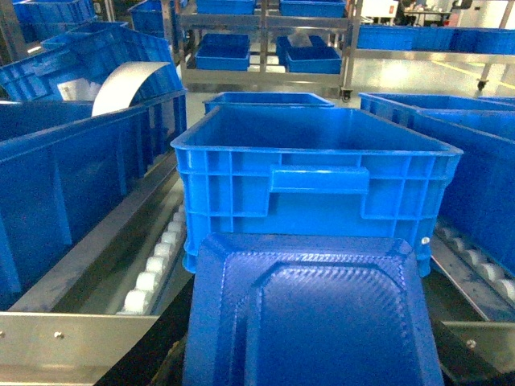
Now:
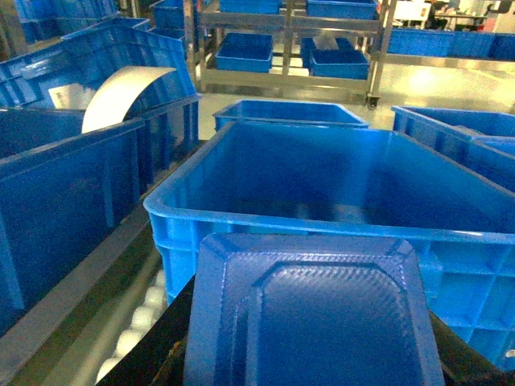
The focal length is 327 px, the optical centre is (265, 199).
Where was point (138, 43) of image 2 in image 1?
[133, 42]
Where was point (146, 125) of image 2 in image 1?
[147, 112]
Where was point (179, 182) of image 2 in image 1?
[188, 137]
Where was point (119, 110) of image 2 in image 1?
[126, 96]
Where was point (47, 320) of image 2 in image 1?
[93, 248]
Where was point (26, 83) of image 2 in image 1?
[38, 79]
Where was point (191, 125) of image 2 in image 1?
[180, 116]
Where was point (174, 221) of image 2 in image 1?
[192, 153]
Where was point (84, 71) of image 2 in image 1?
[89, 67]
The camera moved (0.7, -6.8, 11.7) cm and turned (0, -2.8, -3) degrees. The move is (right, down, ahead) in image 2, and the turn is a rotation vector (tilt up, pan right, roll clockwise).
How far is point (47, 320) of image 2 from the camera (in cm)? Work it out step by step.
In image 1: (93, 248)
Lens distortion: small
Without the rotation = (93, 248) rotated by (0, 2.8, 3) degrees = (111, 238)
Parallax in y = 238 − 320 = -82 px
Pixels from centre = 238 − 199 = 39 px
Depth = (focal length × move down − pixels from centre × move ahead) ÷ parallax = (327 × (-6.8) − 39 × 11.7) ÷ (-82) = (-2223.6 − 456.3) ÷ (-82) = -2679.9 ÷ (-82) = 32.7 cm
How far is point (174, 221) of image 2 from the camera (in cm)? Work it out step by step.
In image 1: (192, 153)
Lens distortion: small
Without the rotation = (192, 153) rotated by (0, 2.8, 3) degrees = (211, 150)
Parallax in y = 150 − 221 = -71 px
Pixels from centre = 150 − 199 = -49 px
Depth = (focal length × move down − pixels from centre × move ahead) ÷ parallax = (327 × (-6.8) − (-49) × 11.7) ÷ (-71) = (-2223.6 − (-573.3)) ÷ (-71) = -1650.3 ÷ (-71) = 23.2 cm
